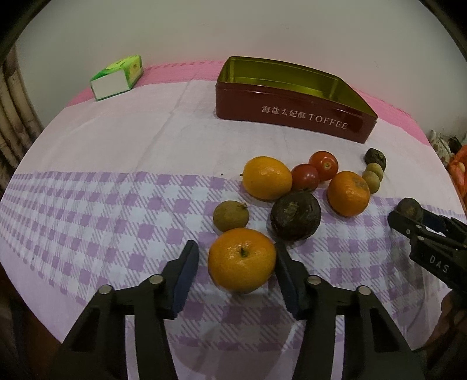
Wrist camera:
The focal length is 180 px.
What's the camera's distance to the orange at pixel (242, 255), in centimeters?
About 9.3 centimeters.

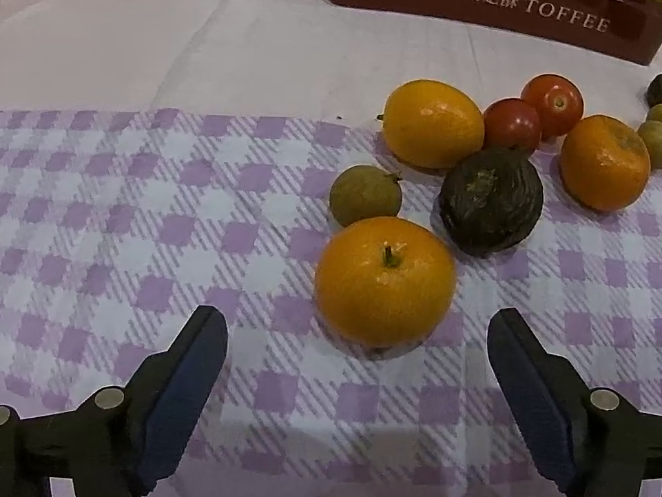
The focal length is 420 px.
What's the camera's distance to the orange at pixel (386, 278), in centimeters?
About 11.2 centimeters.

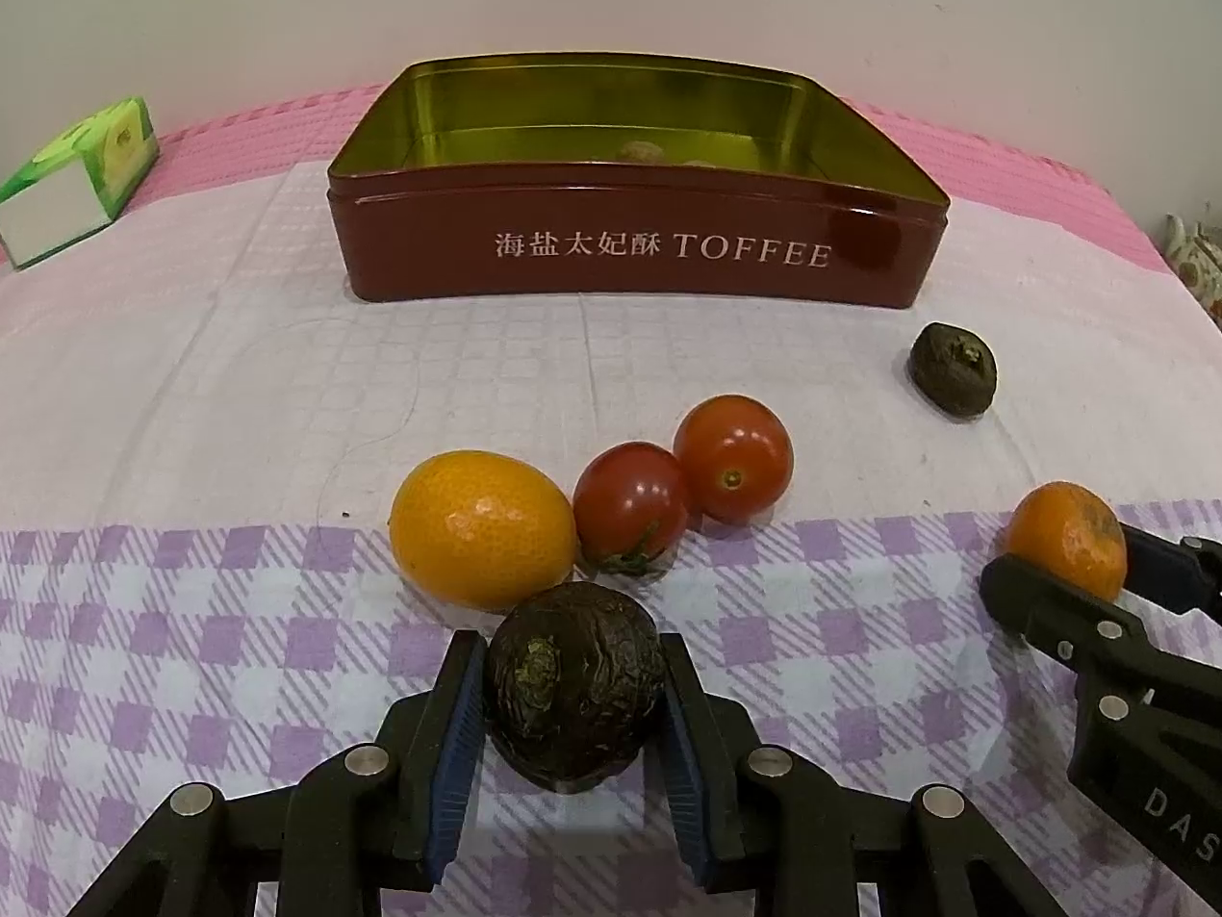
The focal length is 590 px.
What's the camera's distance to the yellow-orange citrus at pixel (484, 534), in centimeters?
About 11.5 centimeters.

